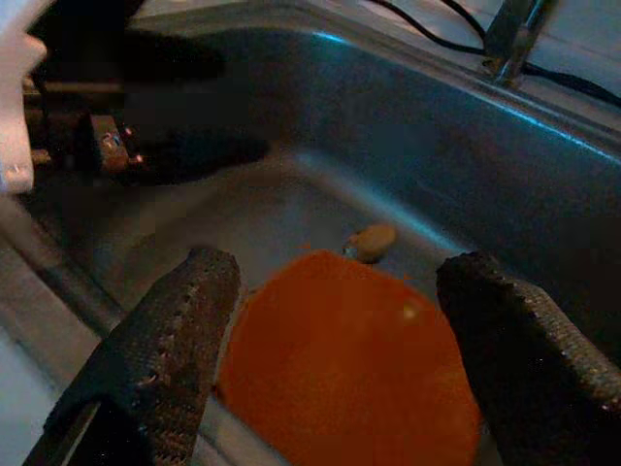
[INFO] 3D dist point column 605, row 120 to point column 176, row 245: 43.3 cm
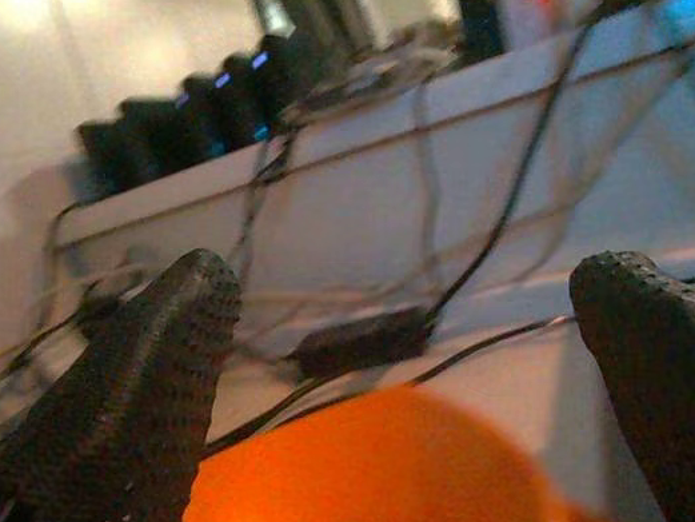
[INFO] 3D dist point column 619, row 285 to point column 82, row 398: 7.9 cm
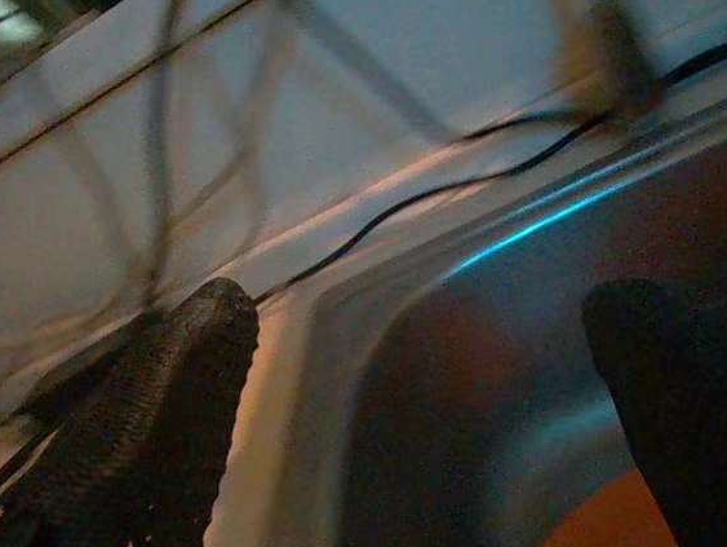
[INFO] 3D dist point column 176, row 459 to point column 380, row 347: 25.1 cm
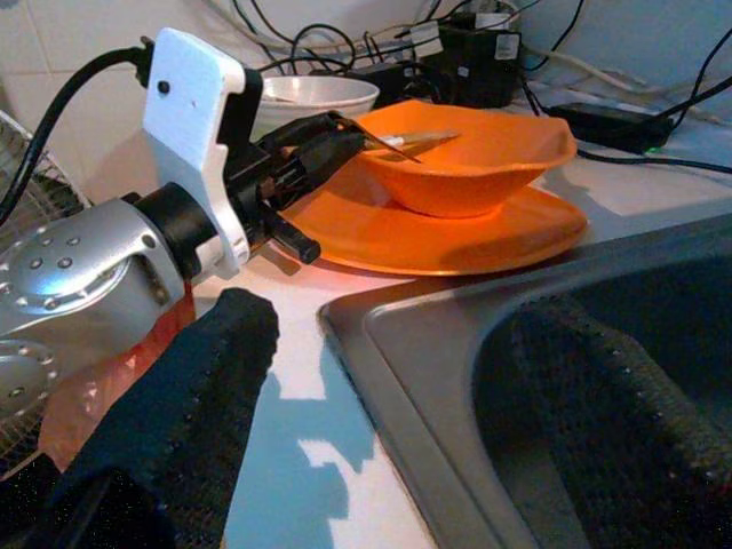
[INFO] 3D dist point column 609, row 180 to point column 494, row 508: 39.2 cm
